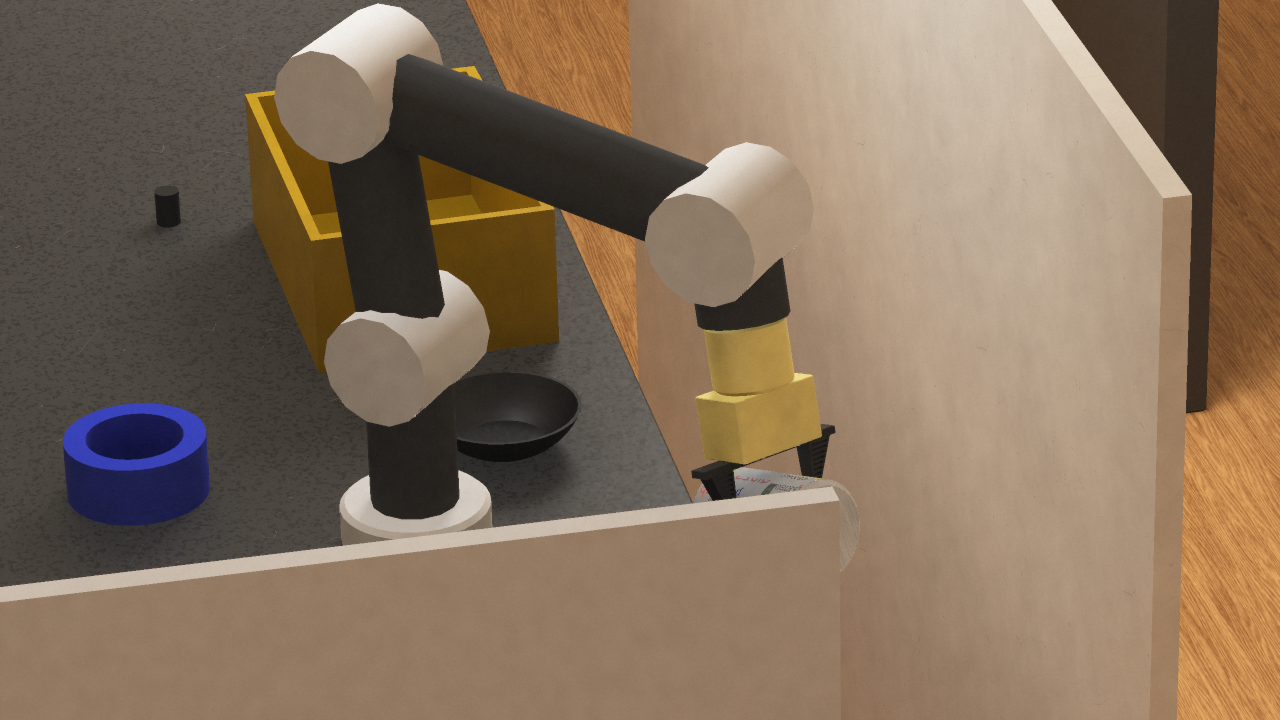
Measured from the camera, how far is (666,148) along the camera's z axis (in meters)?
5.054

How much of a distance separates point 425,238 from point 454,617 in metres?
0.430

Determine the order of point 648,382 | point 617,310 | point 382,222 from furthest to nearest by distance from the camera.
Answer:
point 617,310, point 648,382, point 382,222

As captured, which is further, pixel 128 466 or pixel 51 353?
pixel 51 353

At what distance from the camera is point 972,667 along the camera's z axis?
397.6cm

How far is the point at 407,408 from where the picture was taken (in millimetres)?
3667

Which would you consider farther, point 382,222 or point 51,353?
point 51,353

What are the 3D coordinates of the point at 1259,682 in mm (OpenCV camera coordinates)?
(643, 335, 5161)

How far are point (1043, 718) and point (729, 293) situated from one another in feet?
1.529

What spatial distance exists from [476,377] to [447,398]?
0.240 meters

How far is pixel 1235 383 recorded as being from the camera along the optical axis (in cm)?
575.9

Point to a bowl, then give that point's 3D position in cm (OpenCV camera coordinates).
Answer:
(512, 414), at (-10.1, 4.3, 394.1)

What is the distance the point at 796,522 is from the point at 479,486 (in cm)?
49.8

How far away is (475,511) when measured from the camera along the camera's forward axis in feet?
12.278

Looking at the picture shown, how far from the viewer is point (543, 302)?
13.282 ft

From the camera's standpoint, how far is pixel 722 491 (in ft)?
11.696

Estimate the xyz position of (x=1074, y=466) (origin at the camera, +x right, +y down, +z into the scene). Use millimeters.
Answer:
(314, 77, 3587)

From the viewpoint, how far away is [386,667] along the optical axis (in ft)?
10.890
